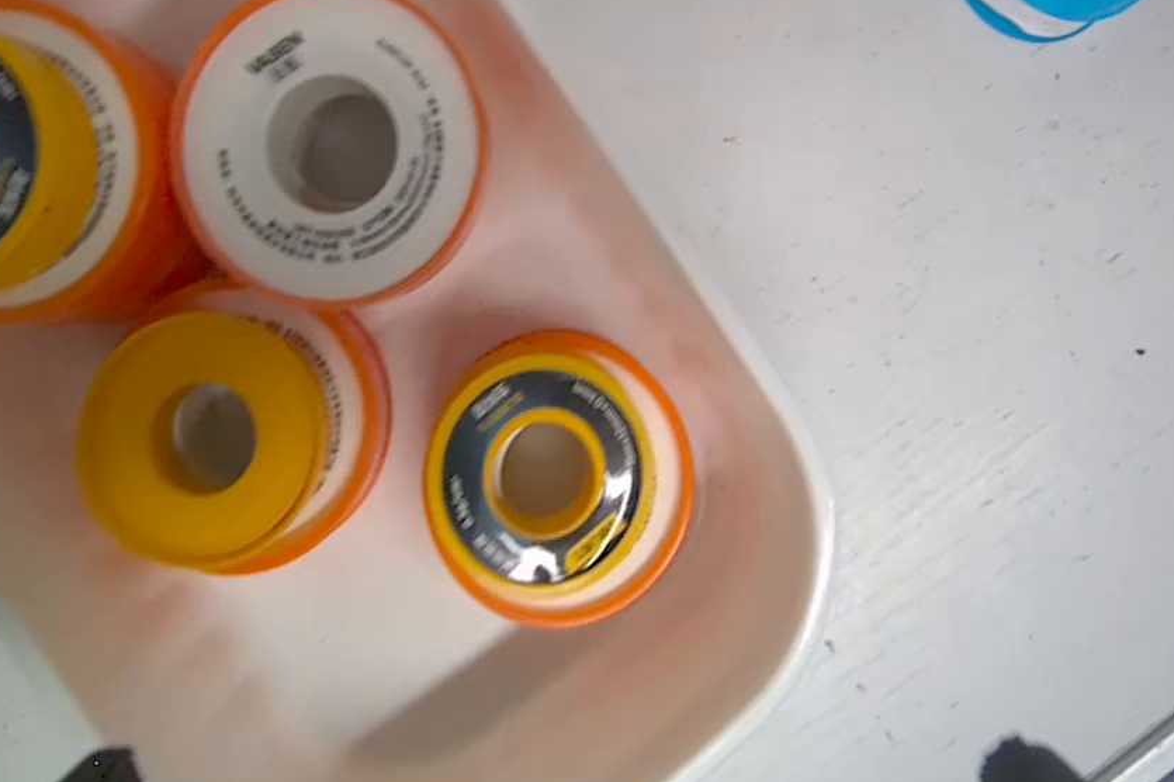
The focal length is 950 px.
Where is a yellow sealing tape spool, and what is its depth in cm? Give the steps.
Position in the image: (193, 491)
Opposite edges: (86, 400), (313, 479)
Span in pixels = √((313 − 86)² + (479 − 400)²) = 240 px
Physical span ≈ 5.6 cm
Distance = focal length × physical span / span in pixels = 950 × 5.6 / 240 = 22.2 cm
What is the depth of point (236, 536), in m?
0.224
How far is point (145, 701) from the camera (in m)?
0.218
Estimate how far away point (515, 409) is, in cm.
22.6
